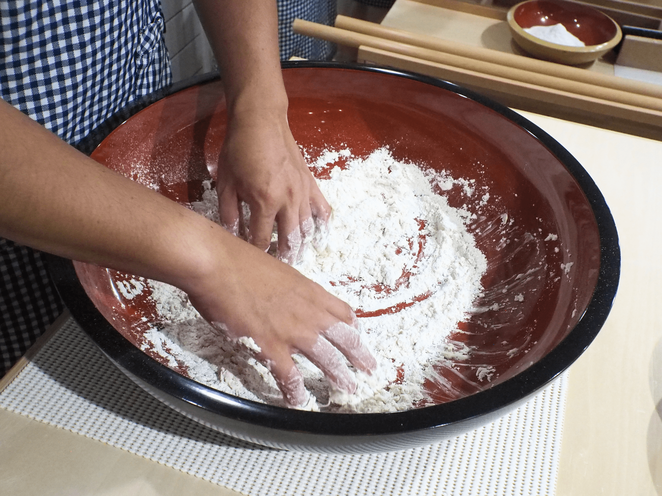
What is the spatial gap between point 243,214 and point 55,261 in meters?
0.27

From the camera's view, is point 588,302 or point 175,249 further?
point 588,302

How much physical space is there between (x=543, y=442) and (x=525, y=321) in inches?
5.2

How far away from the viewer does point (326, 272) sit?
2.35 feet

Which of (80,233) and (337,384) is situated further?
(337,384)

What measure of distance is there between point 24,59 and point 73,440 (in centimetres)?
44

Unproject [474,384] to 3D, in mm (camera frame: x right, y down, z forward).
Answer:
(154, 148, 555)

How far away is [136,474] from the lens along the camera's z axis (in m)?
0.49

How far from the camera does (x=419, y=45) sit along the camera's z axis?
109cm

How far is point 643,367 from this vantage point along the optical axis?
0.61 metres

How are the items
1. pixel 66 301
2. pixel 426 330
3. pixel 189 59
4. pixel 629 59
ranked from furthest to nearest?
1. pixel 189 59
2. pixel 629 59
3. pixel 426 330
4. pixel 66 301

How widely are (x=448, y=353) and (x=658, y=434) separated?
0.23 metres

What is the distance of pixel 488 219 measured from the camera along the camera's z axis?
745mm

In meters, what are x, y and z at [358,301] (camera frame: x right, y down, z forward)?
(0.04, 0.07, 0.68)

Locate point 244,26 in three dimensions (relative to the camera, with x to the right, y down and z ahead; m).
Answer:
(-0.11, -0.29, 0.68)

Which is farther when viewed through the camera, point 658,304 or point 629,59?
point 629,59

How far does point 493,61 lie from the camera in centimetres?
106

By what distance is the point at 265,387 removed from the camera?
1.76 feet

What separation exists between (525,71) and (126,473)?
0.98 metres

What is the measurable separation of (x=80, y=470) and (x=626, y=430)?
56 cm

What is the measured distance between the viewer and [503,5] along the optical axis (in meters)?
1.51

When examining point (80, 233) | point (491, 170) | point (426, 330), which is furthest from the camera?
point (491, 170)

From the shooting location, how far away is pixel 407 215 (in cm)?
78
